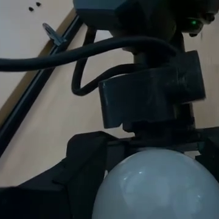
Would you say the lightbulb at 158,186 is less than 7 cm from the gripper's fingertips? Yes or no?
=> Yes.
